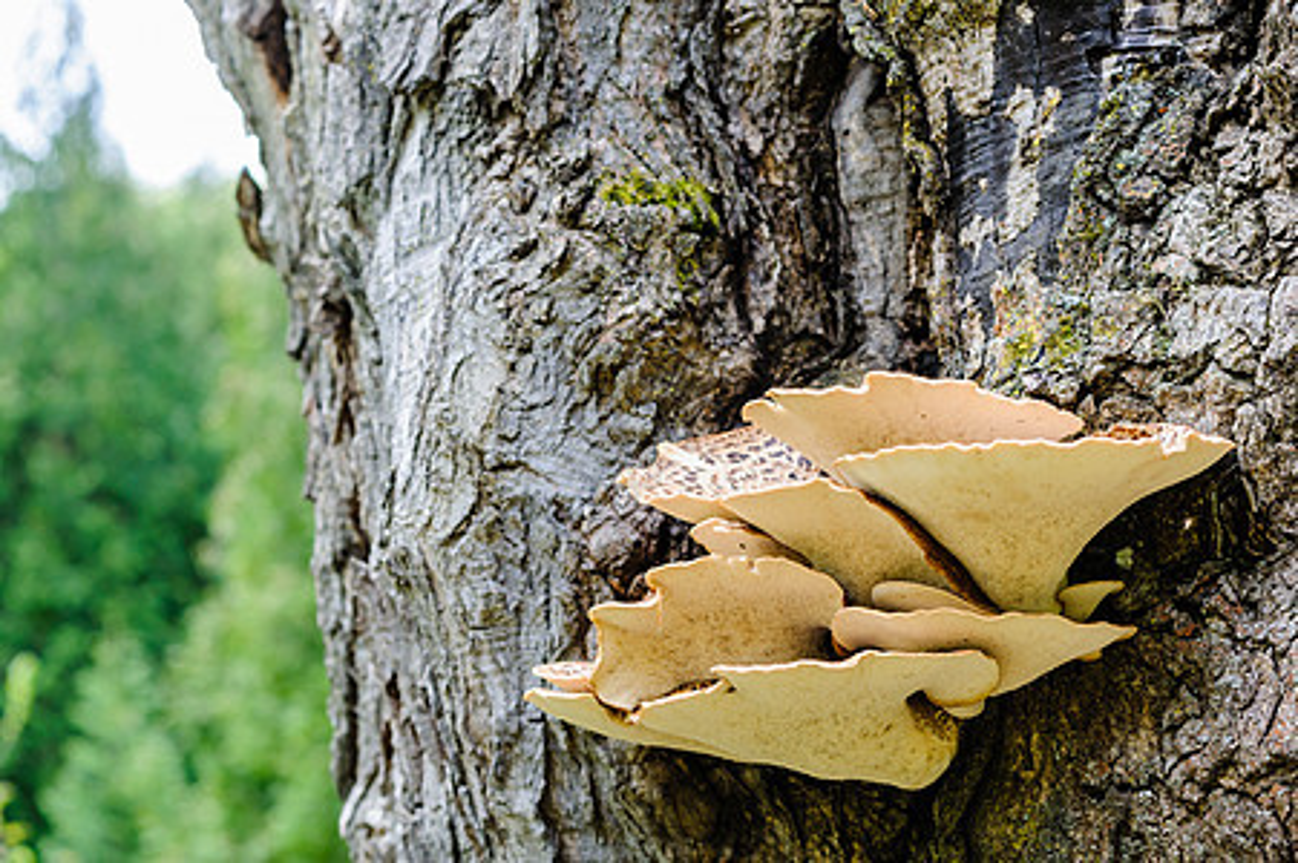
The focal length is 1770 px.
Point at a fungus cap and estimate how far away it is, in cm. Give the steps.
Position in the image: (1028, 499)
Edges: (847, 481), (1230, 447)
Size in pixels = sqrt((1230 - 847)^2 + (481 - 447)^2) = 385 px
True size: about 18.0 cm
Distance from the camera = focal length * true size / size in pixels = 1770 * 18.0 / 385 = 82.8 cm
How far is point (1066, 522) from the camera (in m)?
0.84
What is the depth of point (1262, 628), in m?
0.87
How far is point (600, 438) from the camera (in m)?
1.06
